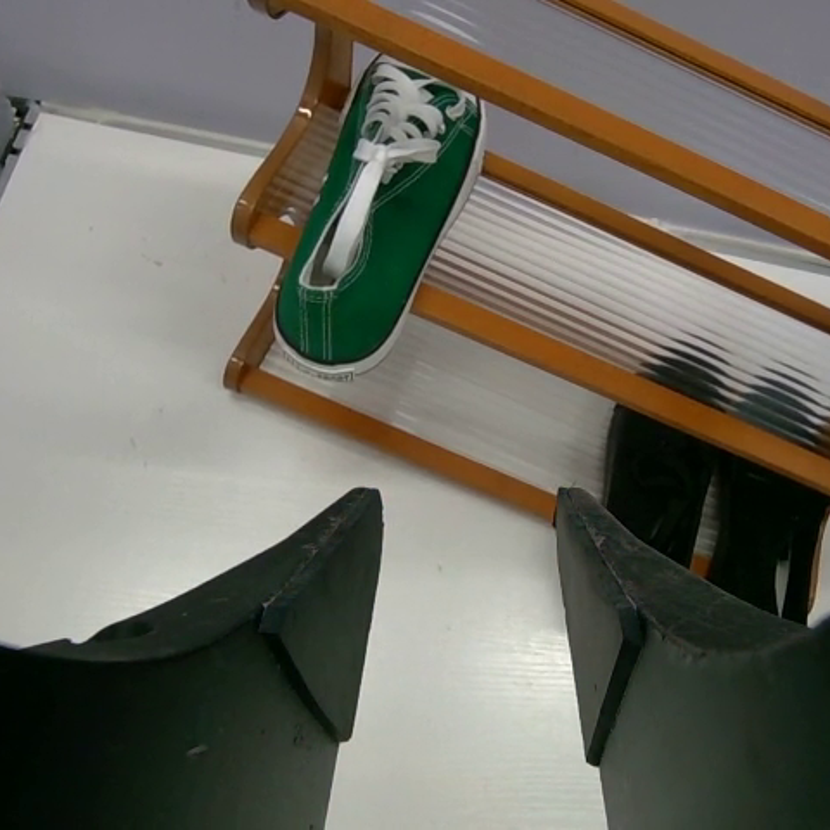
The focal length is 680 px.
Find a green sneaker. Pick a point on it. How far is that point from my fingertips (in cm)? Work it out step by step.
Where the fingertips would meet: at (467, 498), depth ≈ 14.9 cm
Green sneaker: at (426, 189), depth ≈ 40.3 cm
Forward = object depth − fingertip depth = 40.3 − 14.9 = 25.4 cm
Right of the fingertips ≈ -3.5 cm
Down from the fingertips ≈ -15.7 cm
Total distance = √(forward² + right² + down²) = √(25.4² + (-3.5)² + (-15.7)²) = 30.1 cm
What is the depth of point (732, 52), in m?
0.518
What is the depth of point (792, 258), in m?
0.744
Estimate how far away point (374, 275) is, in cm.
36.2
